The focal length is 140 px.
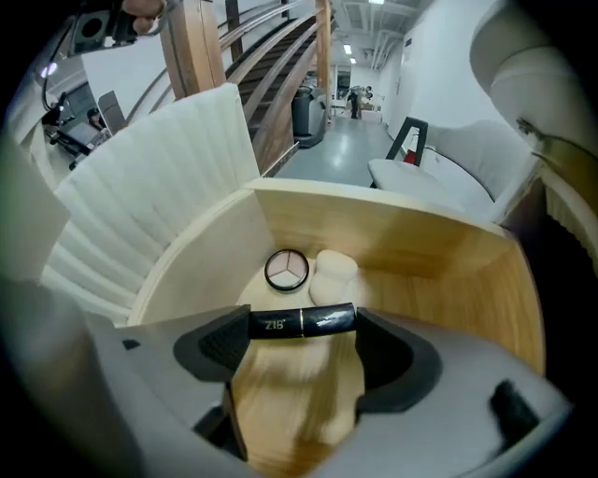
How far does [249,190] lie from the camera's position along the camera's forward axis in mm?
102

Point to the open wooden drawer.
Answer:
[439, 252]

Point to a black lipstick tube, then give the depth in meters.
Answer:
[323,321], 0.087 meters

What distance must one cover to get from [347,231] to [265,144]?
1.19m

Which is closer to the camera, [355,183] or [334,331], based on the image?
[334,331]

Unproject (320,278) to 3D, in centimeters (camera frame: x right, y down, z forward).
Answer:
(1.6, 3.8, 13.2)

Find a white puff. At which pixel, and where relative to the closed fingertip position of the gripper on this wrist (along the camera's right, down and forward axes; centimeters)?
(333, 274), offset (3.5, -2.0, 2.1)

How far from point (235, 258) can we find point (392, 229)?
0.448ft

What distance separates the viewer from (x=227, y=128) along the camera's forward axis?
0.07 m

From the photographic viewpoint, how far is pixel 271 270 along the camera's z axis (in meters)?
0.15

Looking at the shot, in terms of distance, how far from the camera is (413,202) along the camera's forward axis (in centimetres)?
8.4

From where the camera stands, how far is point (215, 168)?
80 mm

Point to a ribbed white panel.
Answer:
(149, 195)

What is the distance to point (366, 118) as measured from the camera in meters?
2.91

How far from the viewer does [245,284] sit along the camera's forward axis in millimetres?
152

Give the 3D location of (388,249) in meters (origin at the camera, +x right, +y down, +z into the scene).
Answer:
(0.080, 0.010, 0.121)

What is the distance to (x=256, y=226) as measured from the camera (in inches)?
4.93

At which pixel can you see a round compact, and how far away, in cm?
[285, 270], 15.4 cm

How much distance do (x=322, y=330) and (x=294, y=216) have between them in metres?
0.09

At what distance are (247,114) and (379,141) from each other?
2242 millimetres

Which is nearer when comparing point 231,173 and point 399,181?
point 231,173
